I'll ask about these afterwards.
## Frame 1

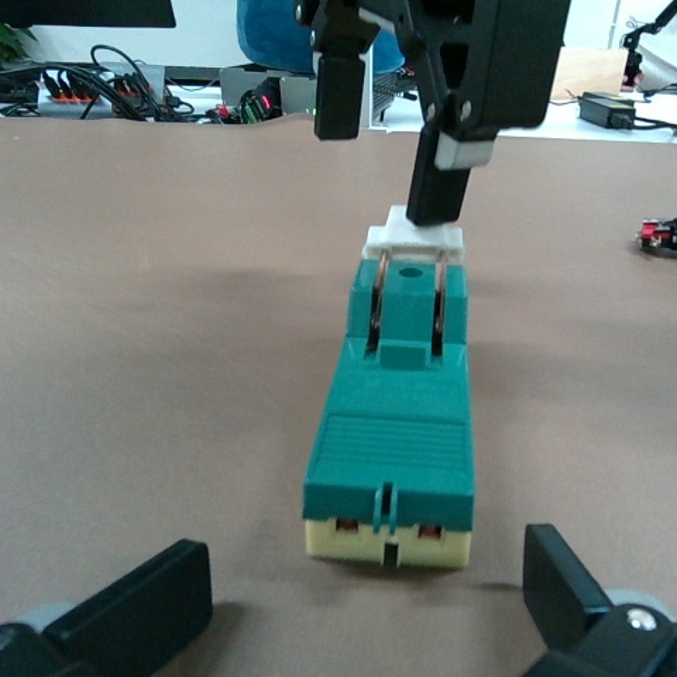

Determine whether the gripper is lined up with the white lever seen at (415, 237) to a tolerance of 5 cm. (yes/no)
no
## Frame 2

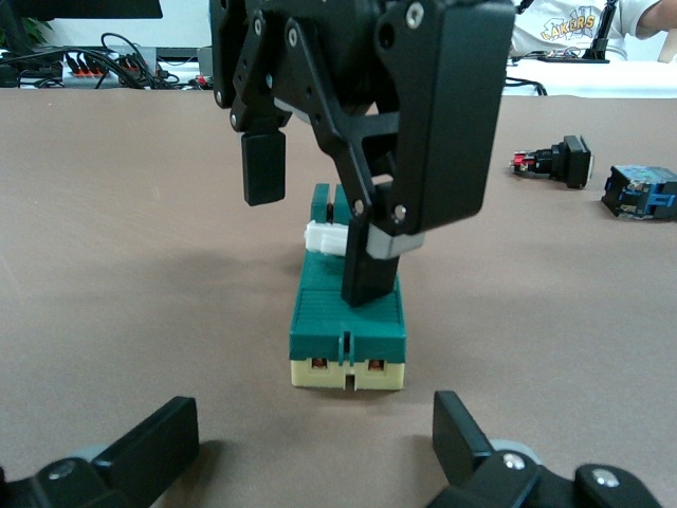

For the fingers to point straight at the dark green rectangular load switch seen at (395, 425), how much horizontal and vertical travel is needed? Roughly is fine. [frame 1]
1 cm right and 4 cm up.
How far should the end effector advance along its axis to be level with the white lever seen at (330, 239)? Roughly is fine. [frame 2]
It's 1 cm.
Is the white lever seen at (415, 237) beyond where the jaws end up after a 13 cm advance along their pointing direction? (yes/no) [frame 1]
no
